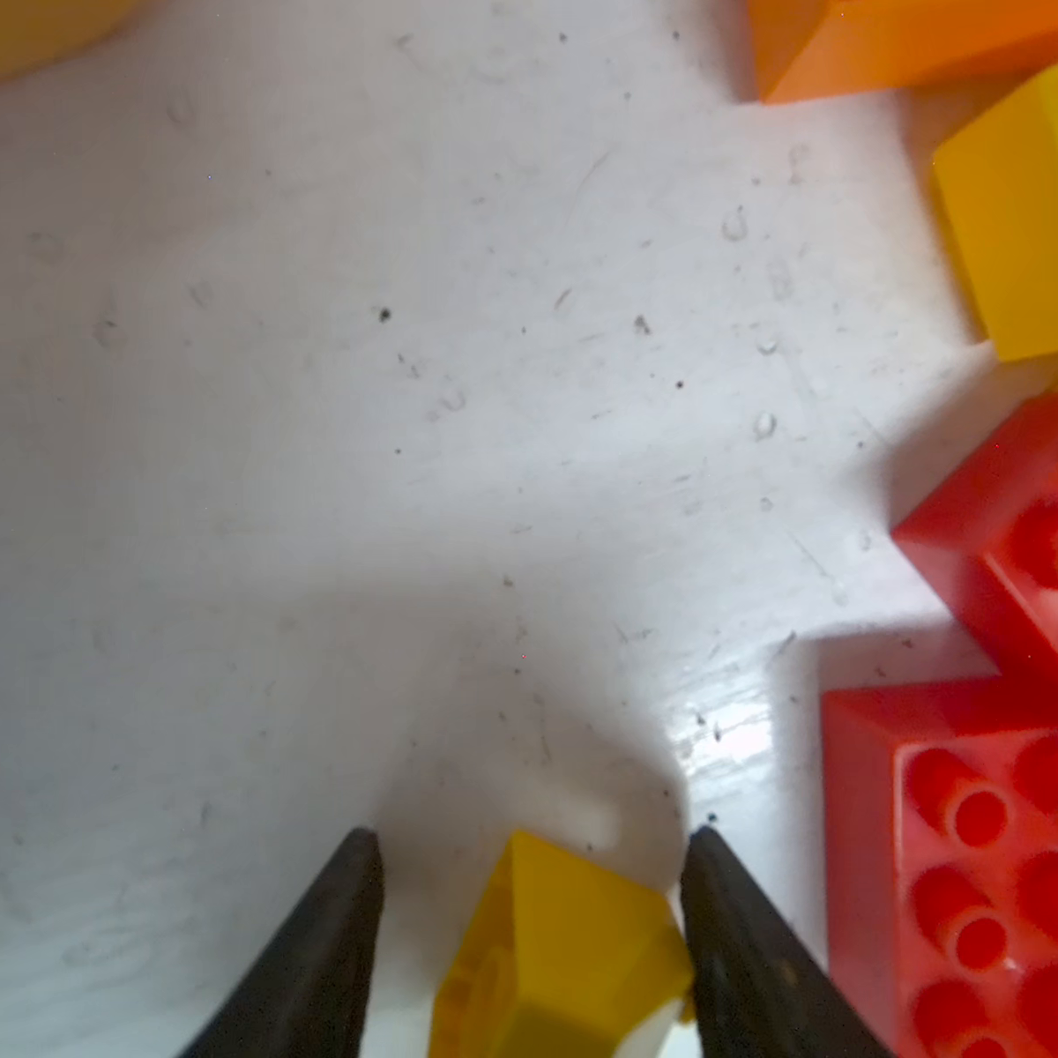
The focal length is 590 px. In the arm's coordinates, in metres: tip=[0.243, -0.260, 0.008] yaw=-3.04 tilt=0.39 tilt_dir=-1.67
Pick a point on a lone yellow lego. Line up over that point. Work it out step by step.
Lone yellow lego: pixel (566, 934)
Spot straight below the gripper: (530, 853)
Gap right in the picture ≈ 0.004 m
Gap up in the picture ≈ -0.003 m
Picture right, in the arm's axes = (cos(yaw), sin(yaw)) = (cos(-3.04), sin(-3.04)) = (-0.995, -0.101)
Picture up, in the arm's axes = (-sin(yaw), cos(yaw)) = (0.101, -0.995)
Move = gap right × picture right + gap up × picture up = 0.004 × (-0.995, -0.101) + (-0.003) × (0.101, -0.995) = (-0.004, 0.003) m
Goal = tip + move = (0.243, -0.260) + (-0.004, 0.003) = (0.239, -0.257) m
Length of the move = √((-0.004)² + 0.003²) = 0.005 m
Lined up to begin with (within 0.02 m)? 0.005 < 0.02, so yes
